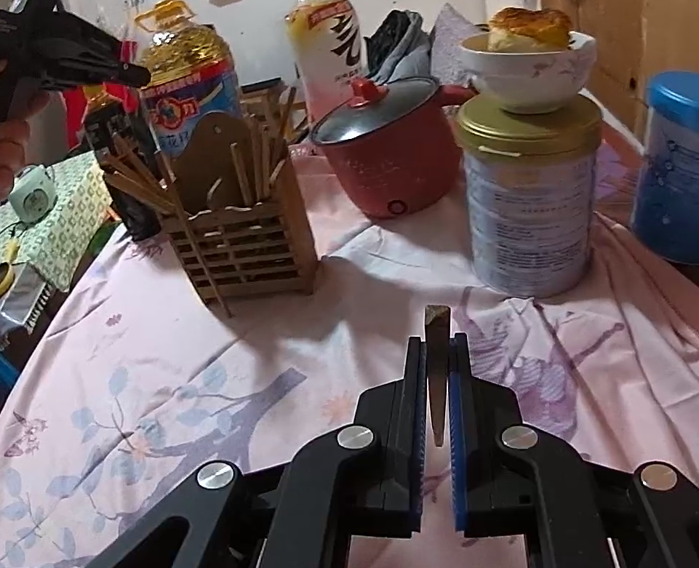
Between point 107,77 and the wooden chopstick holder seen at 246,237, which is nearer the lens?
point 107,77

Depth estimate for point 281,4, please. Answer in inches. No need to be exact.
89 in

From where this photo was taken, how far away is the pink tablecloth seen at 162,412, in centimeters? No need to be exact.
41 cm

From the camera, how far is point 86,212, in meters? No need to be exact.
1.74 m

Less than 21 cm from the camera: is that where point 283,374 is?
no

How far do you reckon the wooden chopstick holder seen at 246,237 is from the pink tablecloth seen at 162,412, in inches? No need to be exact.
8 in

